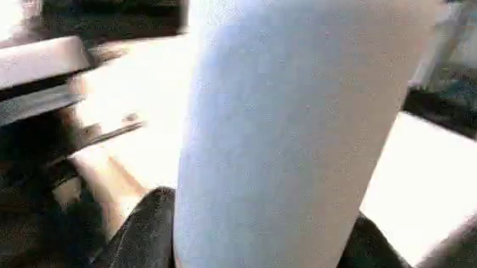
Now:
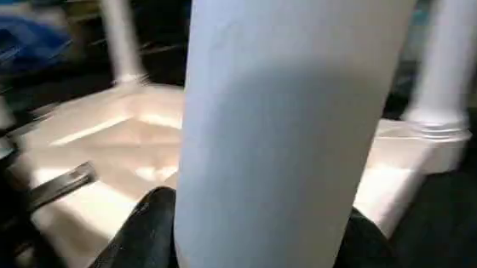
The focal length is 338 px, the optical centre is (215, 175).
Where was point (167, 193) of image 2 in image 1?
on the gripper
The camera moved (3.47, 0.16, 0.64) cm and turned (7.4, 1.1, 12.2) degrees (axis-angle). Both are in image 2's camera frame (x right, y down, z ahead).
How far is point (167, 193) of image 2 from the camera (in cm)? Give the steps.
In image 1: it moves with the camera, so can't triangulate
Depth ≈ 8.1 cm
